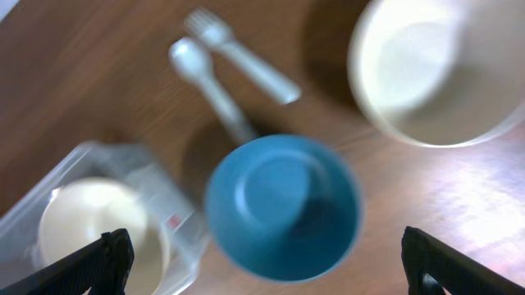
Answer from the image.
**Question:** tcp to the fork at (205,25) along the approach axis, how far
In centimetres, please. Format: JSON
**Answer:** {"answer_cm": 28.5}

**Question:** tcp to the blue bowl at (285,205) along the approach axis, how far
In centimetres, please. Format: JSON
**Answer:** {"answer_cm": 21.4}

**Question:** Using the camera on the wrist, should the hand be nudged up or down to point right at the fork at (205,25)? Format: JSON
**Answer:** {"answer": "up"}

**Question:** What's the lateral misalignment of the fork at (205,25) relative to the jaws, in centimetres? Format: JSON Use signs: + is right.
**Answer:** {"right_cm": -6.9}

**Question:** How far left or right of the fingertips is the blue bowl at (285,205), in centimetres? Format: JSON Positive means right.
**Answer:** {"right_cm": 3.1}

